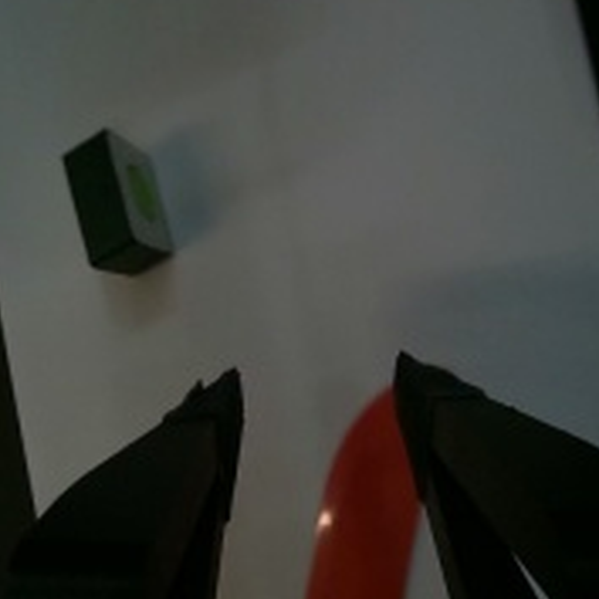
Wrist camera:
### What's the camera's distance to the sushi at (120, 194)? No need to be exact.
217 mm

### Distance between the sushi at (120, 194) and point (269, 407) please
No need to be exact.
91 mm

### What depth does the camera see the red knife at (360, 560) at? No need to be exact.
217 mm

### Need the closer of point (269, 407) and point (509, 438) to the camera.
Point (509, 438)

